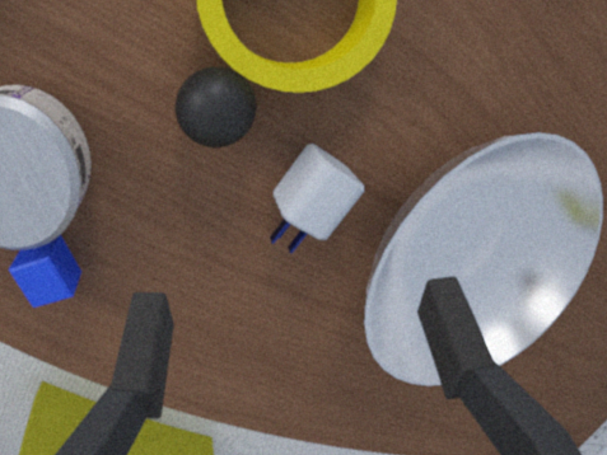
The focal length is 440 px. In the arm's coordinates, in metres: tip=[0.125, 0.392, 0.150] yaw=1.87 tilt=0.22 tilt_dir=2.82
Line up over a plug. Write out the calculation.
Plug: pixel (314, 196)
Where the gripper would land: (244, 152)
Offset right in the image ≈ 0.031 m
Offset up in the image ≈ -0.013 m
Image right, in the arm's axes = (cos(yaw), sin(yaw)) = (cos(1.87), sin(1.87)) = (-0.295, 0.956)
Image up, in the arm's axes = (-sin(yaw), cos(yaw)) = (-0.956, -0.295)
Move = offset right · image right + offset up · image up = 0.031 · (-0.295, 0.956) + (-0.013) · (-0.956, -0.295) = (0.003, 0.033) m
Goal = tip + move = (0.125, 0.392) + (0.003, 0.033) = (0.128, 0.425) m
Length of the move = √(0.003² + 0.033²) = 0.033 m
Lined up before the move (within 0.02 m)? 0.033 ≥ 0.02, so no
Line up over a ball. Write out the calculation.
Ball: pixel (215, 107)
Where the gripper would land: (244, 152)
Offset right in the image ≈ -0.015 m
Offset up in the image ≈ 0.036 m
Image right, in the arm's axes = (cos(yaw), sin(yaw)) = (cos(1.87), sin(1.87)) = (-0.295, 0.956)
Image up, in the arm's axes = (-sin(yaw), cos(yaw)) = (-0.956, -0.295)
Move = offset right · image right + offset up · image up = -0.015 · (-0.295, 0.956) + 0.036 · (-0.956, -0.295) = (-0.030, -0.025) m
Goal = tip + move = (0.125, 0.392) + (-0.030, -0.025) = (0.095, 0.367) m
Length of the move = √((-0.030)² + (-0.025)²) = 0.039 m
Lined up before the move (within 0.02 m)? 0.039 ≥ 0.02, so no
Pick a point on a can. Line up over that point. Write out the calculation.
Can: pixel (13, 167)
Where the gripper would land: (244, 152)
Offset right in the image ≈ -0.117 m
Offset up in the image ≈ 0.015 m, ignoring height (the point only appears below the landing spot because of the viewpoint)
Image right, in the arm's axes = (cos(yaw), sin(yaw)) = (cos(1.87), sin(1.87)) = (-0.295, 0.956)
Image up, in the arm's axes = (-sin(yaw), cos(yaw)) = (-0.956, -0.295)
Move = offset right · image right + offset up · image up = -0.117 · (-0.295, 0.956) + 0.015 · (-0.956, -0.295) = (0.020, -0.116) m
Goal = tip + move = (0.125, 0.392) + (0.020, -0.116) = (0.145, 0.276) m
Length of the move = √(0.020² + (-0.116)²) = 0.118 m
Lined up before the move (within 0.02 m)? 0.118 ≥ 0.02, so no
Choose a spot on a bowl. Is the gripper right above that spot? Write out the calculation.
Bowl: pixel (494, 247)
Where the gripper would land: (244, 152)
Offset right in the image ≈ 0.184 m
Offset up in the image ≈ -0.087 m
Image right, in the arm's axes = (cos(yaw), sin(yaw)) = (cos(1.87), sin(1.87)) = (-0.295, 0.956)
Image up, in the arm's axes = (-sin(yaw), cos(yaw)) = (-0.956, -0.295)
Move = offset right · image right + offset up · image up = 0.184 · (-0.295, 0.956) + (-0.087) · (-0.956, -0.295) = (0.029, 0.202) m
Goal = tip + move = (0.125, 0.392) + (0.029, 0.202) = (0.154, 0.594) m
Length of the move = √(0.029² + 0.202²) = 0.204 m
Lined up (within 0.02 m)? 0.204 ≥ 0.02, so no
